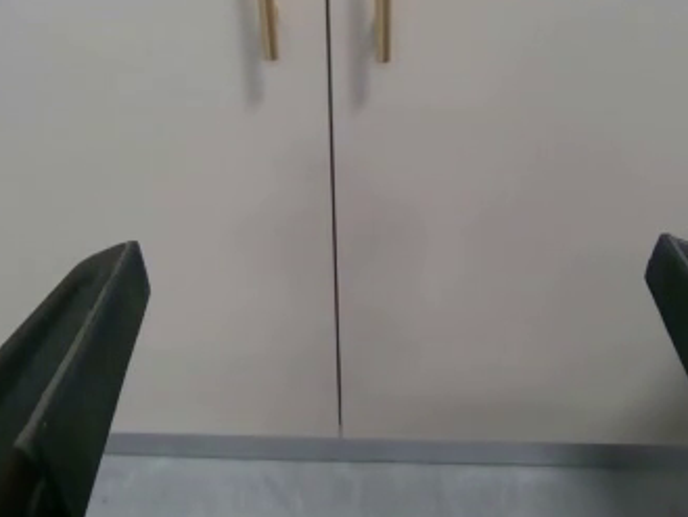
Which is farther from the spot the photo was taken from, point (471, 350) or point (308, 30)? Answer in a sentence.
That's point (471, 350).

Estimate the true distance between point (471, 350) and point (210, 21). [inches] Tell me briefly.
About 15.2 inches.

What's the z-distance of point (210, 21) from the camera (inches)? Tell me briefly.
About 19.7 inches.

At what distance from the camera does point (678, 218) appear (inches)? Tell me briefly.
22.7 inches from the camera.

Kindly provide the distance between point (678, 218) and point (36, 84). [inches] Tell me briefly.
About 20.9 inches apart.

From the camera, how far is point (36, 84) (inches)? Answer in a sentence.
It's roughly 21.0 inches from the lens.

